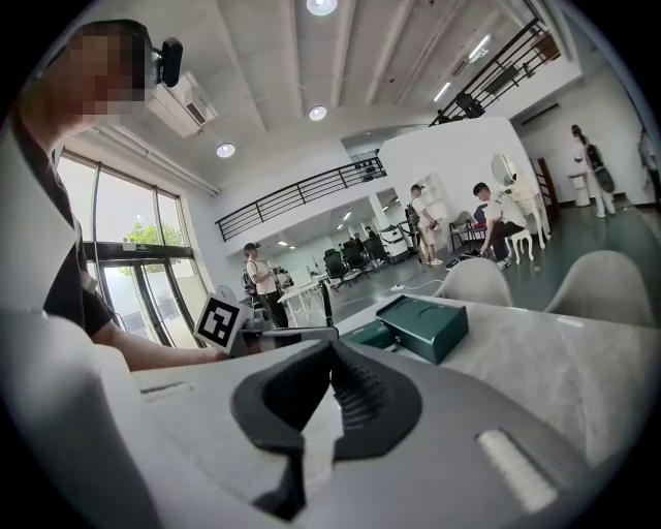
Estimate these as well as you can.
The z-distance from the camera to the spot at pixel x=374, y=186 is 16.2 feet.
The 3D distance between the spot at pixel x=276, y=205 and the spot at pixel x=326, y=132 comes to 10.9 feet.
Relative to the camera, the spot at pixel x=345, y=141 sits at a depth of 17.2 feet.
The z-distance from the camera to the spot at pixel x=395, y=307 is 1.7 feet.
The estimated depth of the spot at pixel x=276, y=205 from the camera is 15.7 feet.
The distance from the camera to the spot at pixel x=429, y=131 is 8.5 feet.
Looking through the camera, the spot at pixel x=195, y=320 is about 9.1 feet away.
